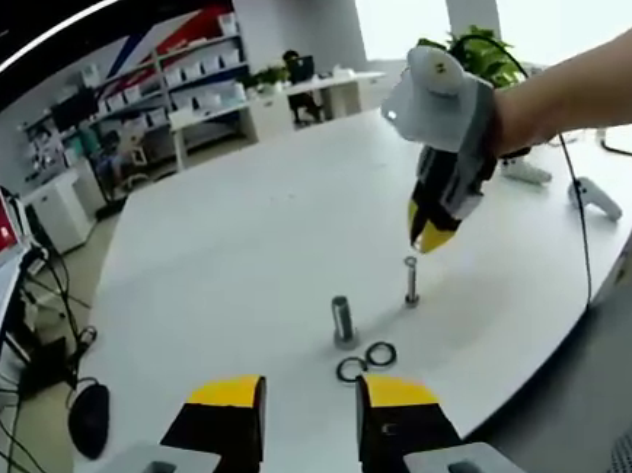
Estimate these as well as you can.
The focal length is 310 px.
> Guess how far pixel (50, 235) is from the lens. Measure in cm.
Looks like 251.2cm.
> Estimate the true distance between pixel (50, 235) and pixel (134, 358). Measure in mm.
~3467mm
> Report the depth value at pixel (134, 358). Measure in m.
I'd estimate 0.367m.
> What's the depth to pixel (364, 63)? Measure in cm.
It's about 378.0cm away.
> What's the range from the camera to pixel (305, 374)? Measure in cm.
31.7cm, roughly.
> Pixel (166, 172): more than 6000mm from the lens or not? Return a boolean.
false
